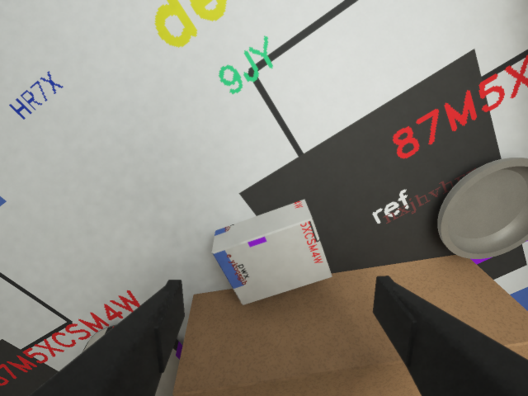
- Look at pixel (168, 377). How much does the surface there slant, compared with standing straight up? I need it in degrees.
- Around 0°.
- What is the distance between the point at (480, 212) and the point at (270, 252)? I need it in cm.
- Around 13.3 cm.
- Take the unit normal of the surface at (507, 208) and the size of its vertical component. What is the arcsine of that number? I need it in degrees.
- Around 90°.
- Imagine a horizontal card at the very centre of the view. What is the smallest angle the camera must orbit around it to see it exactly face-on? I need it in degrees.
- Around 27°.
